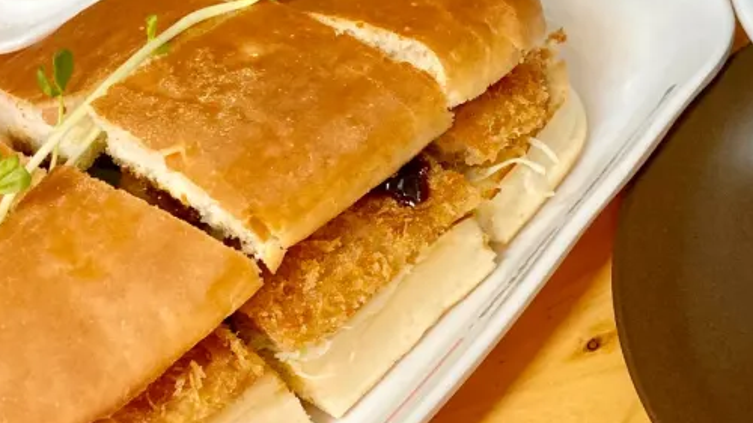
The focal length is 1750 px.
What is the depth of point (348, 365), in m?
0.40
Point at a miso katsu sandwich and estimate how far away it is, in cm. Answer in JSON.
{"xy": [202, 226], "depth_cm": 40.6}
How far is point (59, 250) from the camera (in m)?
0.38
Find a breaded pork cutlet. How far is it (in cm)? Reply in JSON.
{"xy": [368, 285], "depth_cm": 39.9}
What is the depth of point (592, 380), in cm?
39.0
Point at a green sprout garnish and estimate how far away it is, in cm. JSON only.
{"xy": [157, 42], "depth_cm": 41.8}
